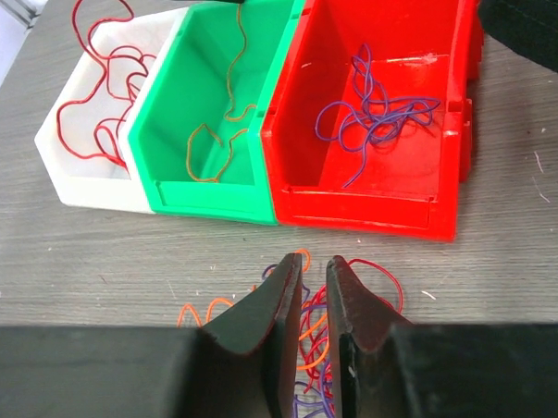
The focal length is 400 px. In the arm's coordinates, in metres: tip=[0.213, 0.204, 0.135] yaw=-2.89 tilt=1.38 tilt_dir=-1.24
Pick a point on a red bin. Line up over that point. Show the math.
Red bin: pixel (415, 26)
Spot straight below the gripper: (392, 330)
Offset right in the image ≈ 0.049 m
Offset up in the image ≈ 0.215 m
Image right, in the arm's axes = (cos(yaw), sin(yaw)) = (cos(-2.89), sin(-2.89)) = (-0.969, -0.249)
Image up, in the arm's axes = (-sin(yaw), cos(yaw)) = (0.249, -0.969)
Move = offset right × image right + offset up × image up = 0.049 × (-0.969, -0.249) + 0.215 × (0.249, -0.969) = (0.006, -0.221) m
Goal = tip + move = (0.213, 0.204) + (0.006, -0.221) = (0.219, -0.017) m
Distance to move = √(0.006² + (-0.221)²) = 0.221 m
Lined up already (within 0.02 m)? 0.221 ≥ 0.02, so no
